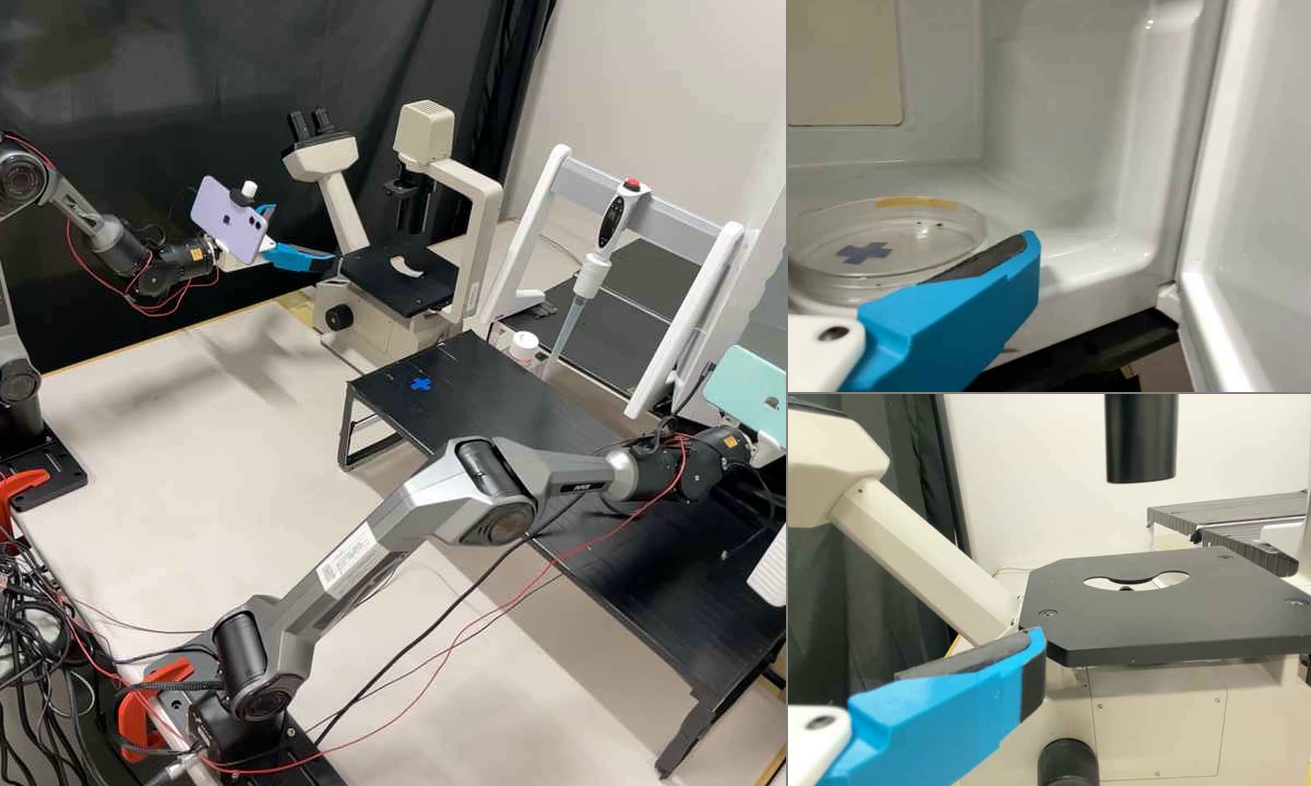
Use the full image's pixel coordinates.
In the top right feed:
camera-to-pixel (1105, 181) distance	249 mm
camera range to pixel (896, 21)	341 mm
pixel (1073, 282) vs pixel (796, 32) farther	pixel (796, 32)
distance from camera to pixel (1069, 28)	267 mm
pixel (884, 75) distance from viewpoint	350 mm
